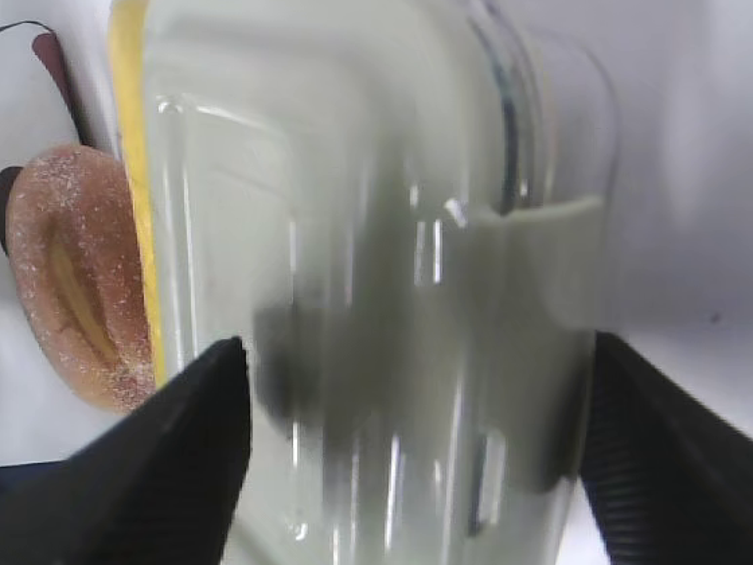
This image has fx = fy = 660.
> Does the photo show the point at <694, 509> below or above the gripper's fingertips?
Below.
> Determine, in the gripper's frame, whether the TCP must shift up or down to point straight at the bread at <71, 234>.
down
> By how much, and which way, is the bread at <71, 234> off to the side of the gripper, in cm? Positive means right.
-12.7
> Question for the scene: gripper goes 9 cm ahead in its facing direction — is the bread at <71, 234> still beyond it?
Yes.
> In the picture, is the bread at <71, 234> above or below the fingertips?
Above.
